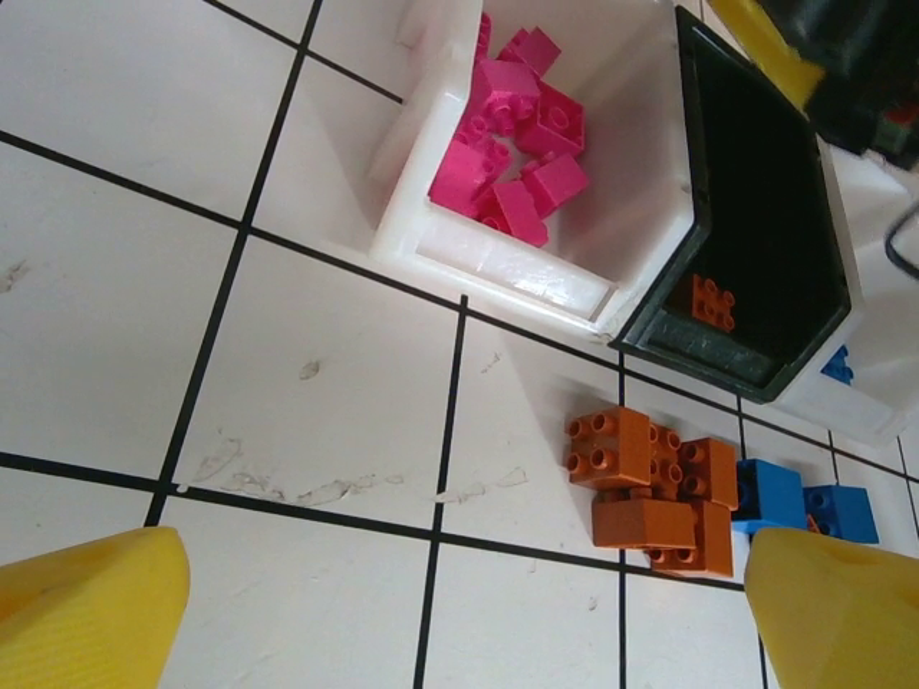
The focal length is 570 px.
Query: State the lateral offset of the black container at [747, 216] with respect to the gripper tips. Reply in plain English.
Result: The side offset from the fingertips to the black container at [747, 216] works out to 17.8 centimeters right.
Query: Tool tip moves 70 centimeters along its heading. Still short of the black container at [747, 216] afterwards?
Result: No.
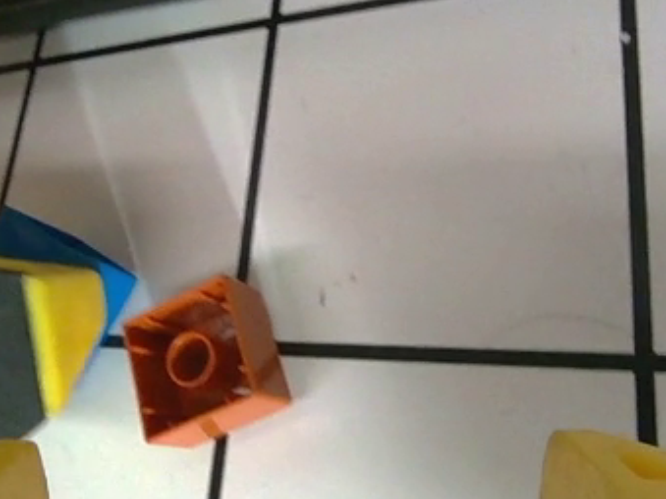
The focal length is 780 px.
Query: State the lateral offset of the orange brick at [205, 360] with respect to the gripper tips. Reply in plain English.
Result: The side offset from the fingertips to the orange brick at [205, 360] works out to 1.9 centimeters left.
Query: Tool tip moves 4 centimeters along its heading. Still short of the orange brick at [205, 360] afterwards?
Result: Yes.
